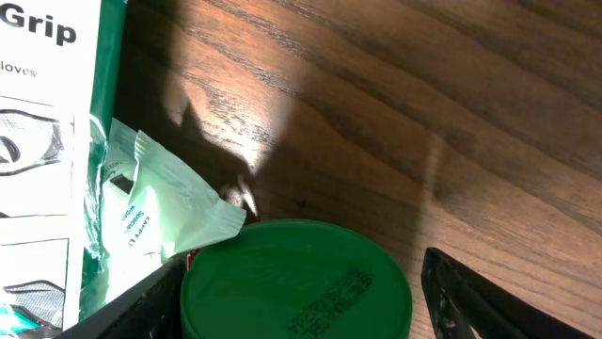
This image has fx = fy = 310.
(1) What depth would a depth sensor at the camera report for the green lid?
[A] 11.9 inches
[B] 6.3 inches
[C] 1.8 inches
[D] 3.3 inches
Solution: D
